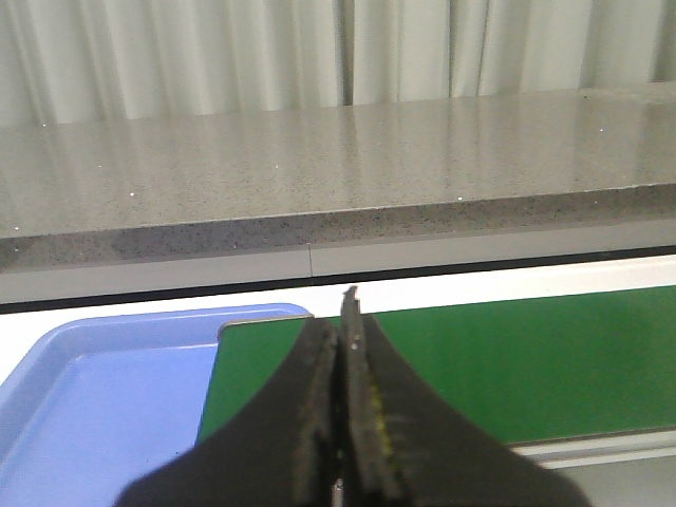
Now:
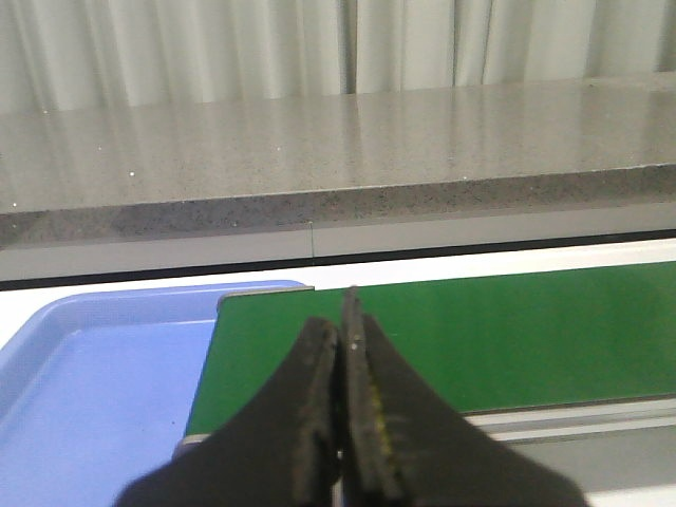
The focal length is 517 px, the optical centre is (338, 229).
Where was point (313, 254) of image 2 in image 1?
[311, 273]
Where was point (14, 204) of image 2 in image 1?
[16, 228]
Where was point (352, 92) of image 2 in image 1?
[349, 103]
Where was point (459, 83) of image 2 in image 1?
[456, 94]
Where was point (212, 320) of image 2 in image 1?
[215, 344]
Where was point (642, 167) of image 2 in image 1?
[634, 187]
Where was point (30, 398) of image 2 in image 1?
[35, 426]
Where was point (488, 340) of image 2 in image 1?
[483, 371]
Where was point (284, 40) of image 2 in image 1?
[282, 54]
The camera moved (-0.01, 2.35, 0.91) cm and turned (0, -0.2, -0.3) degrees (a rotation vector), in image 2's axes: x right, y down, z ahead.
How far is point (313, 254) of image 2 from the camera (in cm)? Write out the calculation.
Same point in image 1: (311, 273)
Lens distortion: small
With the camera's turn undone = (311, 273) rotated by (0, 0.2, 0.3) degrees = (313, 273)
Disparity in y = 273 − 254 = 19 px
Pixels from centre = 273 − 229 = 44 px
Depth = (focal length × move down − pixels from centre × move ahead) ÷ disparity = (517 × 2.35 − 44 × 0.91) ÷ 19 = (1214.95 − 40.04) ÷ 19 = 1174.91 ÷ 19 = 61.8 cm
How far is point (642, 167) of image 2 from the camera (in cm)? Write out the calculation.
Same point in image 1: (634, 187)
Lens distortion: small
With the camera's turn undone = (634, 187) rotated by (0, 0.2, 0.3) degrees = (637, 188)
Disparity in y = 188 − 167 = 21 px
Pixels from centre = 188 − 229 = -41 px
Depth = (focal length × move down − pixels from centre × move ahead) ÷ disparity = (517 × 2.35 − (-41) × 0.91) ÷ 21 = (1214.95 − (-37.31)) ÷ 21 = 1252.26 ÷ 21 = 59.6 cm
